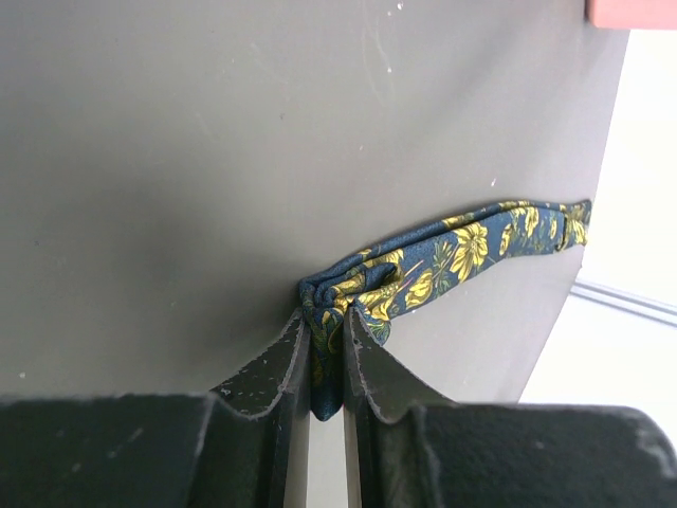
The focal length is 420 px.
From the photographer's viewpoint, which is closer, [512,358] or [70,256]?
[70,256]

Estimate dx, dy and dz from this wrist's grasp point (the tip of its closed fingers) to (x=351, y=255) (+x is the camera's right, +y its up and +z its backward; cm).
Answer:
(0.9, 2.1, -1.6)

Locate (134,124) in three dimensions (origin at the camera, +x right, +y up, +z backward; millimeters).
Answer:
(-44, 29, -89)

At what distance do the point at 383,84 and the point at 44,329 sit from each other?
0.128 m

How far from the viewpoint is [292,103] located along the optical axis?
0.120 metres

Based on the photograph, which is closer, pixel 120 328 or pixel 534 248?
pixel 120 328

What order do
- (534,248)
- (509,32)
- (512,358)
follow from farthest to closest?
(512,358) > (534,248) > (509,32)

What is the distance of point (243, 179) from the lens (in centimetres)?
11.5

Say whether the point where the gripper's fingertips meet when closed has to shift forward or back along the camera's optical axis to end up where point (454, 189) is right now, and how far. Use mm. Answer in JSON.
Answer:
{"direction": "forward", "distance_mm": 75}

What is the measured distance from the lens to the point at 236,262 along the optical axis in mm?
121

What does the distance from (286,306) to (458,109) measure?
13.1 centimetres

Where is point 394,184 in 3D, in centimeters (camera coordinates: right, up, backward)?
(2.4, 3.1, -17.6)

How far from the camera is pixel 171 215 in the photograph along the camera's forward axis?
0.101 meters

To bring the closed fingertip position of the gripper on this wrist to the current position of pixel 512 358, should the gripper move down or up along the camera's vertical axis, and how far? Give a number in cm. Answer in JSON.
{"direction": "down", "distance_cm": 10.6}

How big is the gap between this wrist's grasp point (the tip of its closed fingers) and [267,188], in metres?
0.051

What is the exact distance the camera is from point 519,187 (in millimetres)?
319

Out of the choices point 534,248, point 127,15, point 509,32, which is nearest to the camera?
point 127,15

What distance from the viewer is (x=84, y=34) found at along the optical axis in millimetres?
77

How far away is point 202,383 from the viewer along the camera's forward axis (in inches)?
4.91

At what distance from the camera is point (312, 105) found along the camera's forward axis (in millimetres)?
127

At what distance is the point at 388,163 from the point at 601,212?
690 mm

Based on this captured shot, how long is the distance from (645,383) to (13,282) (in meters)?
0.883

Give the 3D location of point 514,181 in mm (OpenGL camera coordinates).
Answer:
(129, 56, -302)

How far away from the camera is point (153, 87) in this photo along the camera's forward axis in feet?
0.293

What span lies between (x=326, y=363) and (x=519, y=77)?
0.727 ft

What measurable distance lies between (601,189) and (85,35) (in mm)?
773

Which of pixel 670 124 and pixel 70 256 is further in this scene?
pixel 670 124
